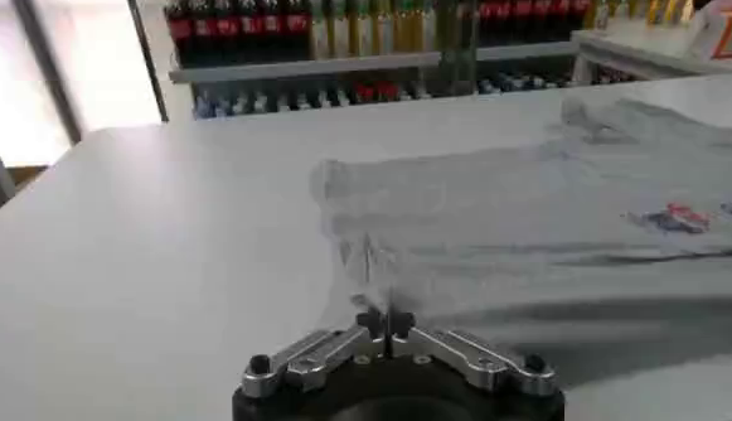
front-most of the grey shirt located at x=547, y=221, the point at x=33, y=145 = The grey shirt located at x=547, y=221
lens-to-point at x=193, y=373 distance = 24.7 cm
the point at x=66, y=73 rearward offset from the point at x=265, y=88 = 25.9 cm
the grey shirt located at x=547, y=221 distance from the point at x=386, y=116 = 35.0 cm
closest between the point at x=386, y=116 and the point at x=292, y=189 = The point at x=292, y=189
